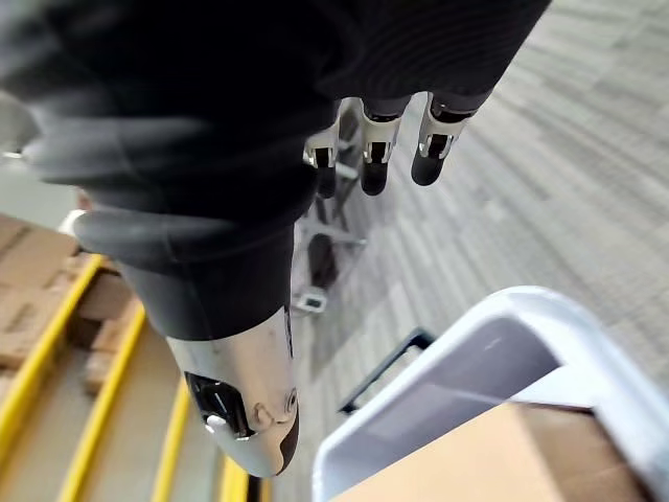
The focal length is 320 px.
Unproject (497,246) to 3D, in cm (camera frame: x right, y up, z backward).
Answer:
(46.1, 4.3, -86.0)

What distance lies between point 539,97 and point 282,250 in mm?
1095

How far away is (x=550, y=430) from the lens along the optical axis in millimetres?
154

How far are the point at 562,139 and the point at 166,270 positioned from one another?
98.9 cm

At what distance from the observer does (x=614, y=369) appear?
16.4 centimetres

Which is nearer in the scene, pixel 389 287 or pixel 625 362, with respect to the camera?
pixel 625 362

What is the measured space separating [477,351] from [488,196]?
81.9 cm

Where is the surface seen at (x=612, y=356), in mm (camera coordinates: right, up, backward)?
(153, -51, -169)

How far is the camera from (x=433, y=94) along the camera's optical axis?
0.103 meters

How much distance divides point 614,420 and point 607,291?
59.9 cm

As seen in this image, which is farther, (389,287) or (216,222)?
(389,287)

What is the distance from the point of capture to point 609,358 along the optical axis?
0.554 ft

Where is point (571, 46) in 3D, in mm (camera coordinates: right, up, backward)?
(641, 564, -823)

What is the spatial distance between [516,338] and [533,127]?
0.874 metres

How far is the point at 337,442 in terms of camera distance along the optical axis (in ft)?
1.315

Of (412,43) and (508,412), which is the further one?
(508,412)

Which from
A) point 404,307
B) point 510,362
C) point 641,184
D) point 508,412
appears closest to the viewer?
point 508,412

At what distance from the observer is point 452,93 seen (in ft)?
0.276

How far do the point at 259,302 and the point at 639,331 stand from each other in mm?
740

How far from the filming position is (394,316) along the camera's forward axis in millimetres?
1178

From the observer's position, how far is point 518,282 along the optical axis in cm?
77.7

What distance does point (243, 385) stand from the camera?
75 millimetres

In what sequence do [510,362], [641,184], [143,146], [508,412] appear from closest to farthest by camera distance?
[143,146] < [508,412] < [510,362] < [641,184]
